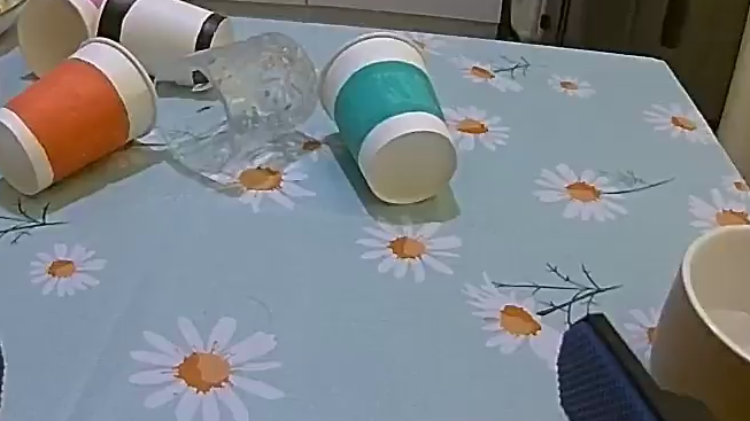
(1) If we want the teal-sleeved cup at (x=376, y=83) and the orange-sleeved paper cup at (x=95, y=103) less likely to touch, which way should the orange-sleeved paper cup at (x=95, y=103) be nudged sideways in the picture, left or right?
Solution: Left
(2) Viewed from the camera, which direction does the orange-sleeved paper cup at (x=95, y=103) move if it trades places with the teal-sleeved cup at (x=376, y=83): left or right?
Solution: Right
